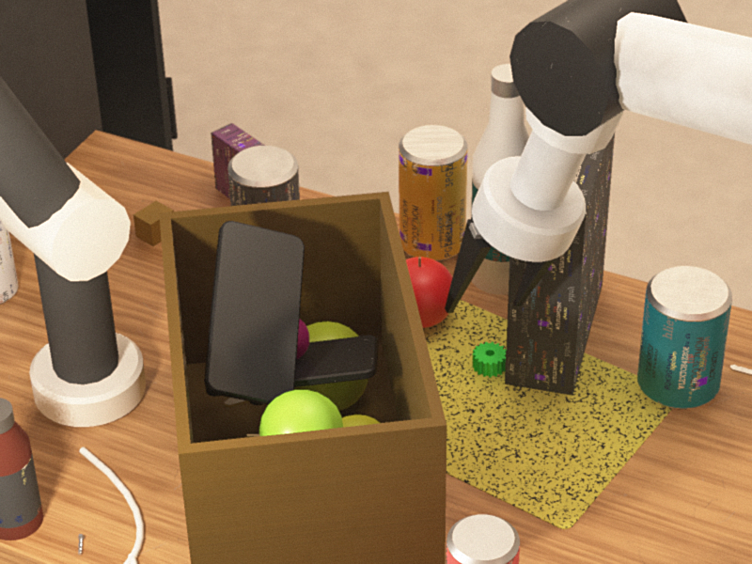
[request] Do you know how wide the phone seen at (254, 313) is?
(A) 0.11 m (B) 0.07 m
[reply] B
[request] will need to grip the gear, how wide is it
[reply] 0.03 m.
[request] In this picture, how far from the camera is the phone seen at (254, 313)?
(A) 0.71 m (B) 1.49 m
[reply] B
